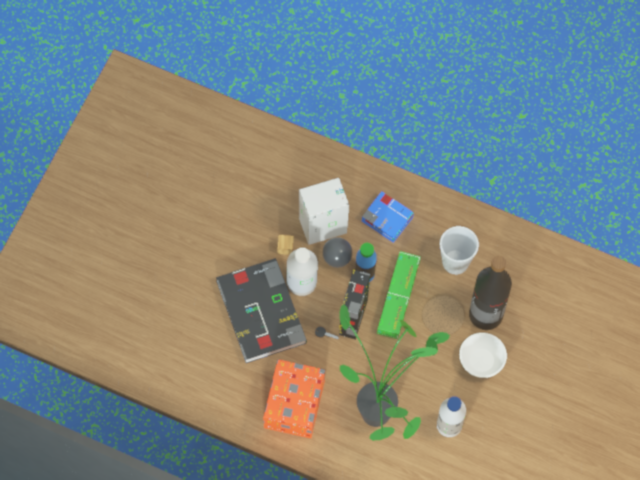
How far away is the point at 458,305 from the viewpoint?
4.54 meters

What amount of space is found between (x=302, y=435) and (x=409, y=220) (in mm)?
551

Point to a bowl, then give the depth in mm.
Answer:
(483,355), 4496 mm

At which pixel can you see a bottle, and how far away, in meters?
(366,260), 4.457 meters

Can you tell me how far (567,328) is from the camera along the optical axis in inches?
178.25

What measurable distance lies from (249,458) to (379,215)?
3.232 feet

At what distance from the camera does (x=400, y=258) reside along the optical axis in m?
4.55

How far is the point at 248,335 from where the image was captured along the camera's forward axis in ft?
14.72

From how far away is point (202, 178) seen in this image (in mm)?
4654

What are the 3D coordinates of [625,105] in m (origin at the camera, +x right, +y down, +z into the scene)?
(0.840, -0.370, 5.702)

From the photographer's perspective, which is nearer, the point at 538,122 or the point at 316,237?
the point at 316,237

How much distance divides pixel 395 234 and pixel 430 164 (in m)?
1.07

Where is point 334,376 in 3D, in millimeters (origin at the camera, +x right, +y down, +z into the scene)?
(31, 295, 4477)

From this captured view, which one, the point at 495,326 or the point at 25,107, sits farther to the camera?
the point at 25,107

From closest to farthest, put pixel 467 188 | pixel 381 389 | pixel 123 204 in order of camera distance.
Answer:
pixel 381 389
pixel 123 204
pixel 467 188

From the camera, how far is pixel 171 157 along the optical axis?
15.330ft

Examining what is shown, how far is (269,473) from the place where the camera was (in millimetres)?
5284

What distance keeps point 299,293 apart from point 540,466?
0.64 metres

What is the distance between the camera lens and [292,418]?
4.36 m
